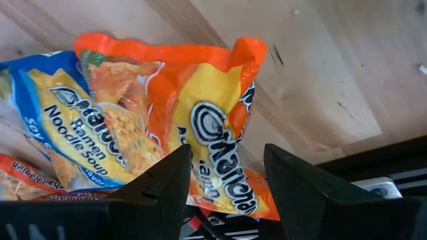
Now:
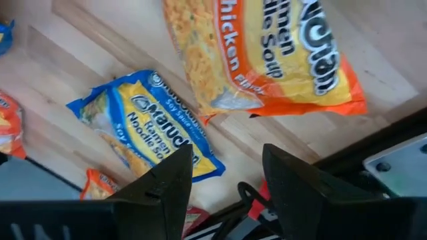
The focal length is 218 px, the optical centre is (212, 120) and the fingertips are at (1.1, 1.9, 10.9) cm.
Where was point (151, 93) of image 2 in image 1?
[81, 85]
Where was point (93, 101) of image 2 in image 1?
out of view
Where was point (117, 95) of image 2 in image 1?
[28, 80]
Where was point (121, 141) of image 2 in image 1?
[35, 138]
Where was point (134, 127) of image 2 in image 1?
[55, 125]
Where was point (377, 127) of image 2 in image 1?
[334, 157]
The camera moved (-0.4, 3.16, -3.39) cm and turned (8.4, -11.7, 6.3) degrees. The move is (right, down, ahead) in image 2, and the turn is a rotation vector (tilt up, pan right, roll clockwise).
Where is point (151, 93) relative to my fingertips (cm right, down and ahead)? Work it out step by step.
Same point in image 1: (81, 85)
Lens distortion: small
Without the rotation = (81, 85) rotated by (-8.4, 11.7, -6.3) degrees = (135, 130)
Disparity in y = 130 - 93 = 37 px
Pixels from centre = 130 - 120 = 10 px
Depth = (focal length * move down - pixels from centre * move ahead) / disparity = (218 * 3.16 - 10 * (-3.39)) / 37 = (688.88 - (-33.9)) / 37 = 722.78 / 37 = 19.5 cm
Right of the camera = (x - centre x) * depth / focal length = (151 - 212) * 19.5 / 218 = -5.5 cm
Down from the camera = (y - centre y) * depth / focal length = (93 - 120) * 19.5 / 218 = -2.4 cm
Offset = (right, down, depth) - fingertips = (-5.5, -2.4, 19.5) - (1.1, 1.9, 10.9) = (-6.6, -4.3, 8.6) cm
Is that point where the fingertips would close? no
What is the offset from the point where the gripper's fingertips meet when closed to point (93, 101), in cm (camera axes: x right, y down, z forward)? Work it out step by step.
Same point in image 1: out of view, so can't triangulate
Depth ~ 21.8 cm
Right of the camera ~ -12.1 cm
Down from the camera ~ -1.9 cm
Offset = (right, down, depth) - fingertips = (-12.1, -1.9, 21.8) - (1.1, 1.9, 10.9) = (-13.2, -3.8, 10.9) cm
Is that point where the fingertips would close? no
